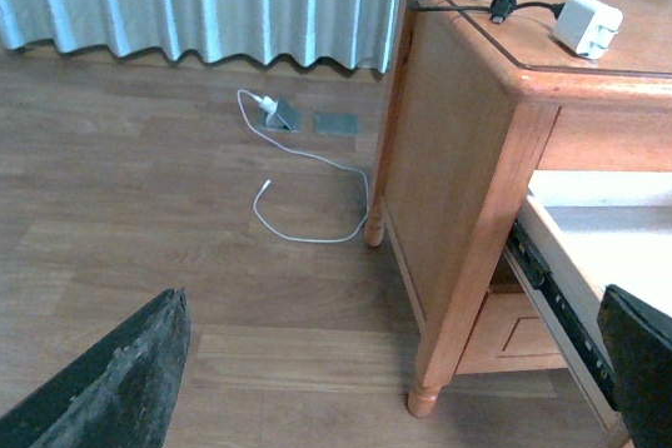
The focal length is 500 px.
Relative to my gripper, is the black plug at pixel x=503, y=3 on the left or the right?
right
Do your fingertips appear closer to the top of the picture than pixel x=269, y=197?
no
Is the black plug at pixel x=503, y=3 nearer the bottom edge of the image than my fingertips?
no
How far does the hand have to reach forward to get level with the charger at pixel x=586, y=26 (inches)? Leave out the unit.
12.5
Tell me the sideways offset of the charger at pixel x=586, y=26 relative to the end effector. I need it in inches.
right by 7.1
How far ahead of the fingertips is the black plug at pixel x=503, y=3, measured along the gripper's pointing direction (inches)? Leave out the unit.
15.9
